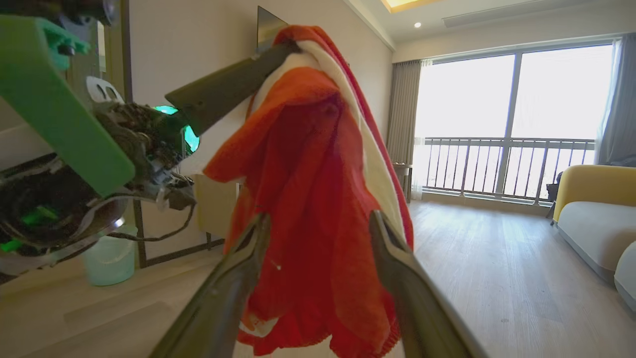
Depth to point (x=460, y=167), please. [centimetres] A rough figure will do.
318
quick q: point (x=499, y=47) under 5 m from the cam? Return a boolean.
true
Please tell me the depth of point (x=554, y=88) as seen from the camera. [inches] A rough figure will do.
101
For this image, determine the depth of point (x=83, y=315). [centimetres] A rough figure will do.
89
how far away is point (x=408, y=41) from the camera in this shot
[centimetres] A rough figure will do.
329
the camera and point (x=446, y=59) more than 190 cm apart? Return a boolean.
true
